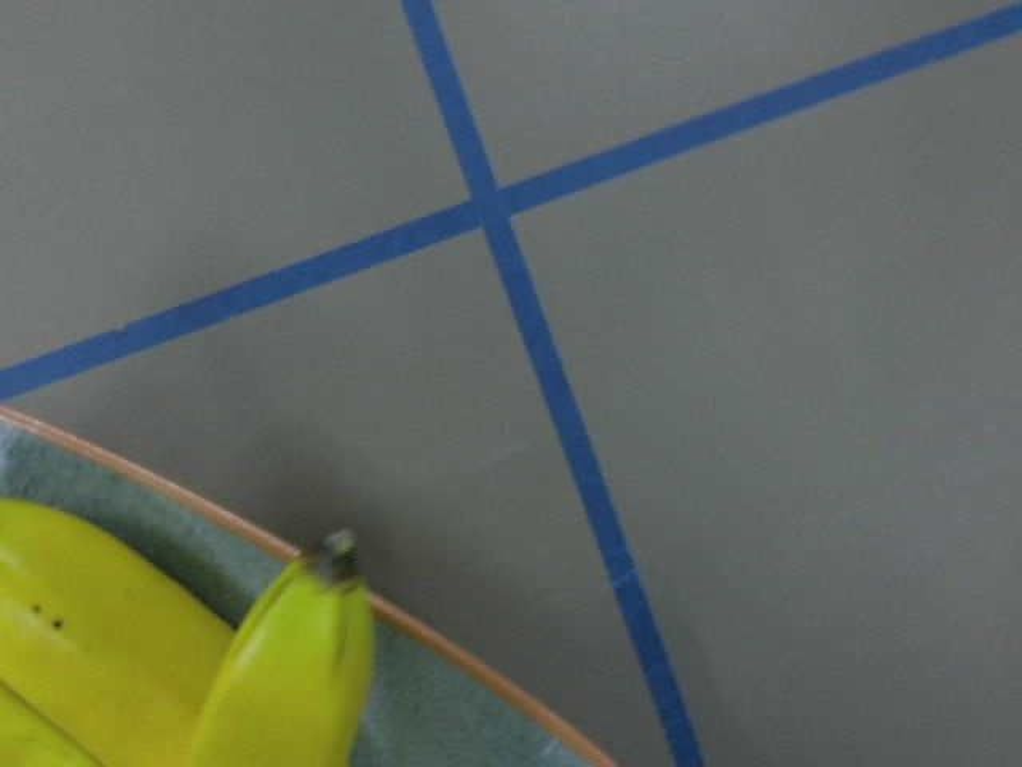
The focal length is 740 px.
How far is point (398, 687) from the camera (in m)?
0.209
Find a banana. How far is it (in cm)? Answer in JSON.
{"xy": [289, 691], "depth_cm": 17.5}
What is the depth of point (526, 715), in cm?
19.9
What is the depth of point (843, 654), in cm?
26.7
